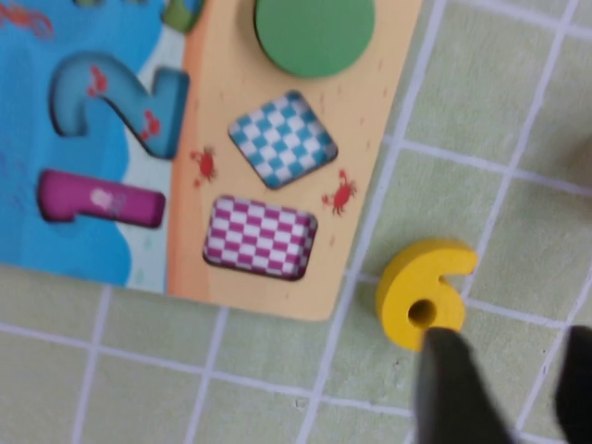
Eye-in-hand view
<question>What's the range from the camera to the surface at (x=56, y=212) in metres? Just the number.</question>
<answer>0.177</answer>
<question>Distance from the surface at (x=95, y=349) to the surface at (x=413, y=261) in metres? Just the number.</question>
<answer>0.112</answer>
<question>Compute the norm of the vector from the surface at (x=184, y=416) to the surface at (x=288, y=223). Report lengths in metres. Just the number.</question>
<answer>0.080</answer>
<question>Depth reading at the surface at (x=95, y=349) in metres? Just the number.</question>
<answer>0.194</answer>
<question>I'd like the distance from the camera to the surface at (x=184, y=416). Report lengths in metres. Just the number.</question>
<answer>0.202</answer>
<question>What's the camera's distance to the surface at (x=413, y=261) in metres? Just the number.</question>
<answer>0.180</answer>
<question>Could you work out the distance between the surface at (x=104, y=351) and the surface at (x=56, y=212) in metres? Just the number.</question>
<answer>0.051</answer>
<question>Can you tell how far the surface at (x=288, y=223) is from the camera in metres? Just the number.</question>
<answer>0.185</answer>
